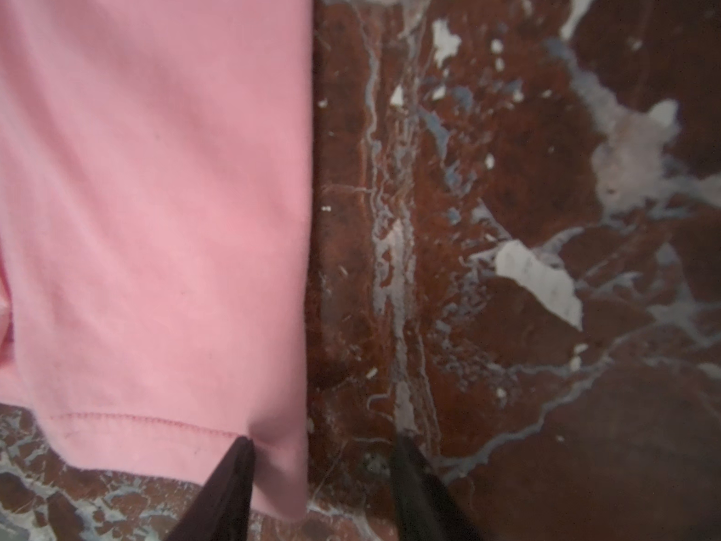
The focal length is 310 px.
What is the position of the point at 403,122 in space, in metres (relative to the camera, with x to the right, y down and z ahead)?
(0.011, -0.037, 0.084)

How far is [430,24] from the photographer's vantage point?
8.0 cm

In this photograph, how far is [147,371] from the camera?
0.300 feet

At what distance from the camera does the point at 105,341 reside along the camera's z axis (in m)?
0.091

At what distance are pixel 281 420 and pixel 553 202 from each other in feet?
0.299

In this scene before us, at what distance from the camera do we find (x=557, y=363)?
90 mm

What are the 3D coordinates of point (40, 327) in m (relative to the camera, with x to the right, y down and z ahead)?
(-0.107, 0.018, 0.090)

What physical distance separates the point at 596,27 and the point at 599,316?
63 mm

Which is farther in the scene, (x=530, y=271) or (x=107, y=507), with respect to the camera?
(x=107, y=507)

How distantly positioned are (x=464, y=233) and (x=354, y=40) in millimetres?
56

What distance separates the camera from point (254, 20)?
76 mm

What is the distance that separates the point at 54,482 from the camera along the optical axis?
117 millimetres

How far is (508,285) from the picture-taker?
0.289ft

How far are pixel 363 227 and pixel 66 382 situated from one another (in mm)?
112

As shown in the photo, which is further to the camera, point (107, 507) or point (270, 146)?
point (107, 507)

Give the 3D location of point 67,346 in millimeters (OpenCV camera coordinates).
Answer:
(-98, 24, 91)

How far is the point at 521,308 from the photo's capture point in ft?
0.290

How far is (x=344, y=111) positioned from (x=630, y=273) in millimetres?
81

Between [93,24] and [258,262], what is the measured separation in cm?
7.7

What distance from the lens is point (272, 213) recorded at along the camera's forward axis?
0.266 ft
